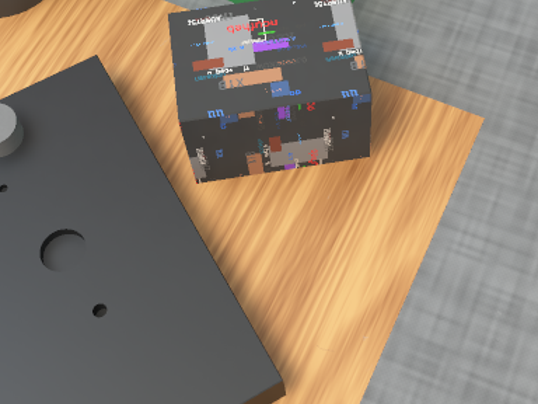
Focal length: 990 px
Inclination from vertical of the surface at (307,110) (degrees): 1°
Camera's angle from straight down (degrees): 27°
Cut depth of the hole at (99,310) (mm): 7 mm
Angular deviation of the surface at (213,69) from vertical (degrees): 90°
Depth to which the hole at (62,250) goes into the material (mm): 6 mm
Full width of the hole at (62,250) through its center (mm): 22 mm
